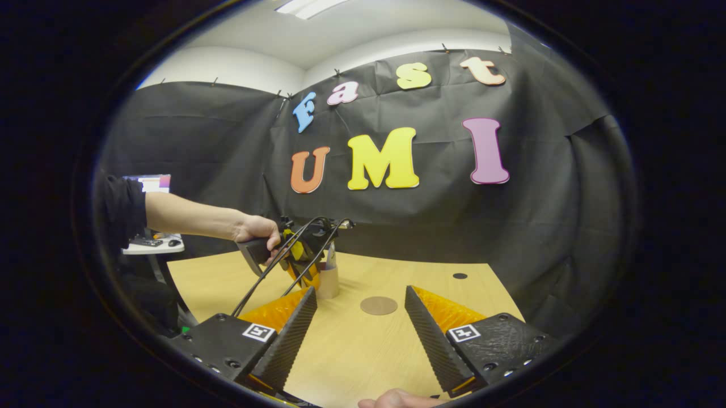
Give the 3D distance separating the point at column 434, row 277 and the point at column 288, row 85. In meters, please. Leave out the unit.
2.104

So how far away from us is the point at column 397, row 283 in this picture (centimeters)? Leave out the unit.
51.0

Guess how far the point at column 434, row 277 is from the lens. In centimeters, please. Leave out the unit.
52.6

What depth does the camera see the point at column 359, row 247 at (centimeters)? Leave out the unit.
84.0

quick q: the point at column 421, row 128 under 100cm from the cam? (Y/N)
Y

